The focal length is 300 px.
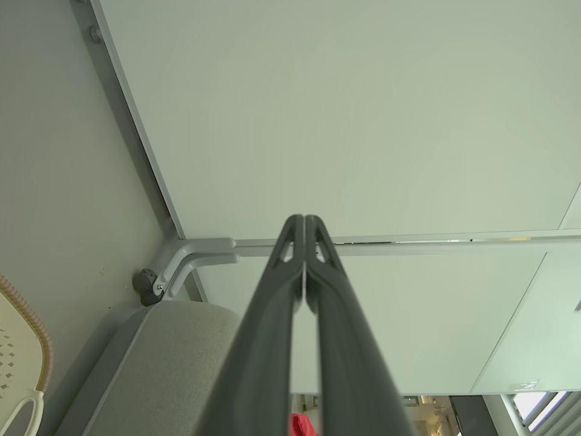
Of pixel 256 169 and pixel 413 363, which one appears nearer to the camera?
pixel 256 169

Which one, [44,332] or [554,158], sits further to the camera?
[554,158]

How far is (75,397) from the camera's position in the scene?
0.554 m

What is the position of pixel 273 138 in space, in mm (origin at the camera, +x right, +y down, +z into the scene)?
(-41, -196, 729)

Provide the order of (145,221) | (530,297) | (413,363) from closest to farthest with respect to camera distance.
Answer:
(145,221)
(530,297)
(413,363)

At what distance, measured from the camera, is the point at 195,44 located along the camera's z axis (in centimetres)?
61.2

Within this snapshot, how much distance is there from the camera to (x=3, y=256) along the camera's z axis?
18.71 inches

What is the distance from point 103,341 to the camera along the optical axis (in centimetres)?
69.2

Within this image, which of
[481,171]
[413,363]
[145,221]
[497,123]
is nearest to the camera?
[497,123]

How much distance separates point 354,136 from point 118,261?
0.666 m

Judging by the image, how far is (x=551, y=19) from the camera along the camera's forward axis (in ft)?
1.725

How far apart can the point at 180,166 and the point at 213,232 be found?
23.4 cm

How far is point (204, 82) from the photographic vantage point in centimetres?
65.8

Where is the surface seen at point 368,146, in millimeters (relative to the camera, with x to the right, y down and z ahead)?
(194, -177, 724)

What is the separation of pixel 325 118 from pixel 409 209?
359mm

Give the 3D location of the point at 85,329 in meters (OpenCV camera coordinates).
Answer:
(-0.443, 0.241, 0.641)

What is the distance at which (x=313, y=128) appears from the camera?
0.705 meters

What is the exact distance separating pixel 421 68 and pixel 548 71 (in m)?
0.266

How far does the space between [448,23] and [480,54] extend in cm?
9.7

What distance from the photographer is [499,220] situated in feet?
2.716

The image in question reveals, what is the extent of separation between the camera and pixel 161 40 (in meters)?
0.609

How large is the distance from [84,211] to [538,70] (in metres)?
1.017
